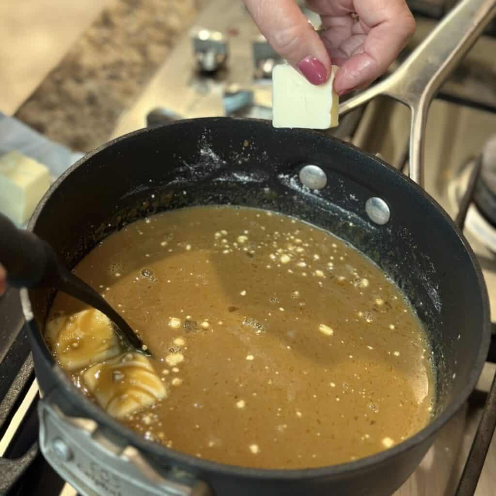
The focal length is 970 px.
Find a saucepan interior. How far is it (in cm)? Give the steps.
Pixel: (279, 188)
Edges: (81, 160), (484, 288)
Size in the image = √((484 − 81)² + (288 − 160)²) = 423 px
Physical size ≈ 23.1 cm
Depth = focal length × physical size / size in the image = 970 × 23.1 / 423 = 53.0 cm
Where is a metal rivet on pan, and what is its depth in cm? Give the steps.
Pixel: (313, 177)
Edges: (301, 170), (326, 184)
Size in the image = √((326 − 301)² + (184 − 170)²) = 29 px
Physical size ≈ 1.7 cm
Depth = focal length × physical size / size in the image = 970 × 1.7 / 29 = 56.9 cm
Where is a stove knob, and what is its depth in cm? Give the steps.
Pixel: (209, 49)
Edges: (202, 28), (217, 70)
Size in the image = √((217 − 202)² + (70 − 28)²) = 45 px
Physical size ≈ 3.2 cm
Depth = focal length × physical size / size in the image = 970 × 3.2 / 45 = 69.0 cm
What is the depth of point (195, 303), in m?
0.515
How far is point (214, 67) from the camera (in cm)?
69.4
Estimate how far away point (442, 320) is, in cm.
50.4
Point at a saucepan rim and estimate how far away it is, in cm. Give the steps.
Pixel: (261, 471)
Edges: (35, 343), (483, 364)
Size in the image = √((483 − 35)² + (364 − 343)²) = 448 px
Physical size ≈ 17.8 cm
Depth = focal length × physical size / size in the image = 970 × 17.8 / 448 = 38.5 cm
